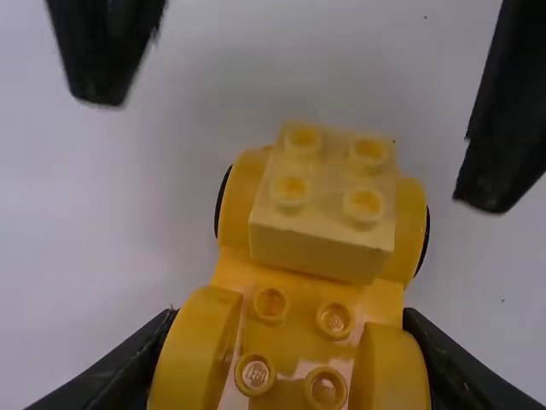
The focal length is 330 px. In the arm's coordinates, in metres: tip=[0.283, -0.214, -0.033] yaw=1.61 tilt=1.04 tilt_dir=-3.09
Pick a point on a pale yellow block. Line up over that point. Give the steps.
Pale yellow block: pixel (324, 205)
Going straight down, the gripper lands at: (282, 329)
Offset right in the image ≈ 0.010 m
Offset up in the image ≈ 0.018 m
Image right, in the arm's axes = (cos(yaw), sin(yaw)) = (cos(1.61), sin(1.61)) = (-0.039, 0.999)
Image up, in the arm's axes = (-sin(yaw), cos(yaw)) = (-0.999, -0.039)
Move = offset right · image right + offset up · image up = 0.010 · (-0.039, 0.999) + 0.018 · (-0.999, -0.039) = (-0.018, 0.009) m
New position = tip + move = (0.283, -0.214) + (-0.018, 0.009) = (0.265, -0.205) m
Length of the move = √((-0.018)² + 0.009²) = 0.02012 m
Lined up to begin with (within 0.02 m)? 0.02012 ≥ 0.02, so no
